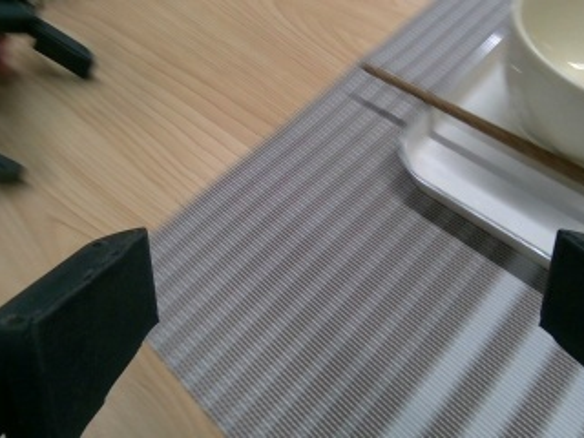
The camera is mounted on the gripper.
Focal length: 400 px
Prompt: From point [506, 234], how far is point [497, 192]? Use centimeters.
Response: 3.6 centimeters

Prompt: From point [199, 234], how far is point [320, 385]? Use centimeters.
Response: 10.1 centimeters

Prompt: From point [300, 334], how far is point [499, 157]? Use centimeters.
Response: 14.7 centimeters

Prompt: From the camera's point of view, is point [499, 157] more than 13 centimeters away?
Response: yes

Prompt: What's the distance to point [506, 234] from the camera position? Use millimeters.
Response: 179 millimeters

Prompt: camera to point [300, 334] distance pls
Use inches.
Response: 7.2 inches

